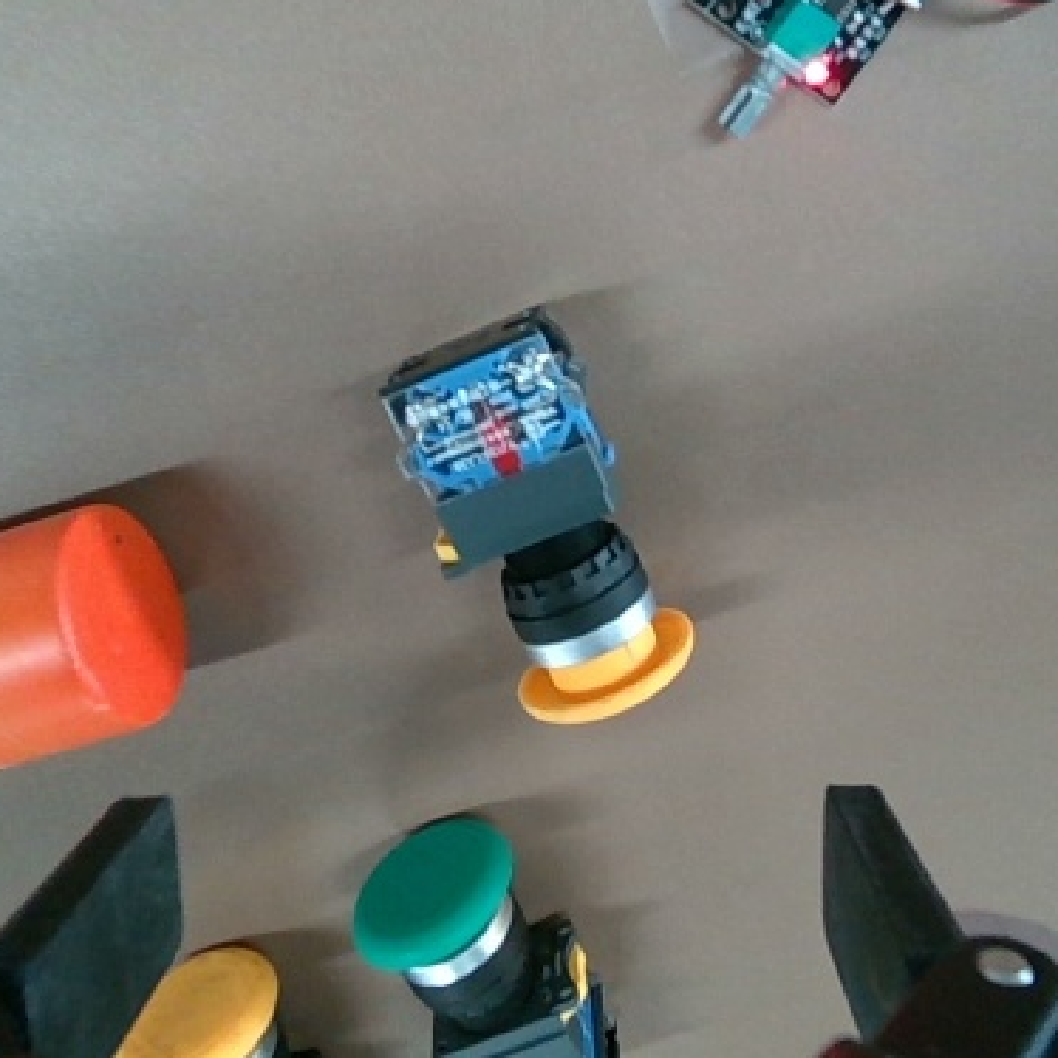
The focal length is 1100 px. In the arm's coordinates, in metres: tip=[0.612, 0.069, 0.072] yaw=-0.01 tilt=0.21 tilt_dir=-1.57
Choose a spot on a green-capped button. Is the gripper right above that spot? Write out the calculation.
Green-capped button: pixel (434, 895)
Going straight down, the gripper lands at: (524, 634)
Error right in the image: about -0.022 m
Error up in the image: about -0.067 m
Image right, in the arm's axes = (cos(yaw), sin(yaw)) = (cos(-0.01), sin(-0.01)) = (1.000, -0.010)
Image up, in the arm's axes = (-sin(yaw), cos(yaw)) = (0.010, 1.000)
Move = error right * image right + error up * image up = -0.022 * (1.000, -0.010) + (-0.067) * (0.010, 1.000) = (-0.023, -0.067) m
Target = tip + move = (0.612, 0.069) + (-0.023, -0.067) = (0.589, 0.002) m
Length of the move = sqrt((-0.023)^2 + (-0.067)^2) = 0.071 m
Lined up (within 0.02 m)? 0.071 >= 0.02, so no
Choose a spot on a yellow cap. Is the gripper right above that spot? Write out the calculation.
Yellow cap: pixel (589, 691)
Going straight down, the gripper lands at: (524, 634)
Error right in the image: about 0.013 m
Error up in the image: about -0.013 m
Image right, in the arm's axes = (cos(yaw), sin(yaw)) = (cos(-0.01), sin(-0.01)) = (1.000, -0.010)
Image up, in the arm's axes = (-sin(yaw), cos(yaw)) = (0.010, 1.000)
Move = error right * image right + error up * image up = 0.013 * (1.000, -0.010) + (-0.013) * (0.010, 1.000) = (0.013, -0.013) m
Target = tip + move = (0.612, 0.069) + (0.013, -0.013) = (0.625, 0.056) m
Length of the move = sqrt(0.013^2 + (-0.013)^2) = 0.018 m
Lined up (within 0.02 m)? 0.018 < 0.02, so yes
